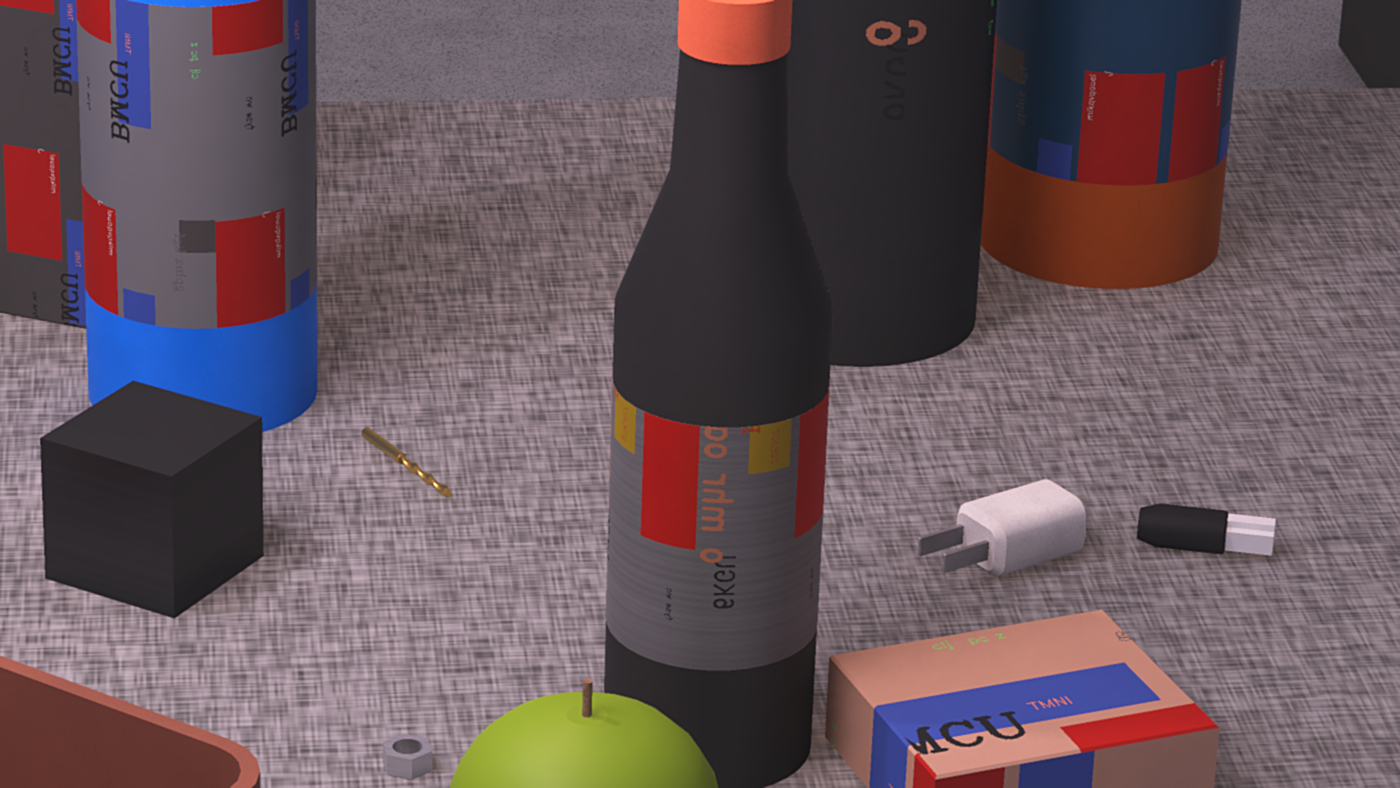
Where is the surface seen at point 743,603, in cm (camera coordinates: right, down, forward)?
(1.2, 5.8, 120.1)

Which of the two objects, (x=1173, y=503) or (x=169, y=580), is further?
(x=1173, y=503)

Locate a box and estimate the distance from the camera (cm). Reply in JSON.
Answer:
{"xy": [1018, 712], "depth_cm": 121.7}

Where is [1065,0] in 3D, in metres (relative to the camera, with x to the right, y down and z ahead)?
(0.127, -0.136, 1.510)

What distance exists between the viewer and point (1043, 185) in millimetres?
1541

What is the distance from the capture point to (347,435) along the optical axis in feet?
4.672

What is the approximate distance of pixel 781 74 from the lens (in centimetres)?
115.7

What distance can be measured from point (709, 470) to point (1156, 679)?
0.495 feet

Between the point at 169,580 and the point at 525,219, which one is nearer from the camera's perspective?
the point at 169,580

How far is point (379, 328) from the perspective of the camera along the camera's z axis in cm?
150.0

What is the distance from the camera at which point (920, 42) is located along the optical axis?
4.714ft

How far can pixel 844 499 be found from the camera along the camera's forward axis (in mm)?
1394

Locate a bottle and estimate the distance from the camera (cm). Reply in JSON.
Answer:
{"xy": [722, 416], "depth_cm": 117.5}

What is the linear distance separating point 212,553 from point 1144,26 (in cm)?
39.7

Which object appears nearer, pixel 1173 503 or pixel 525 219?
pixel 1173 503

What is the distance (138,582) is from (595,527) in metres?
0.150

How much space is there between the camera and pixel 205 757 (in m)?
1.128

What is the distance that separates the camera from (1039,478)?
1.412m

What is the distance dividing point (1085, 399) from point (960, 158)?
91 millimetres
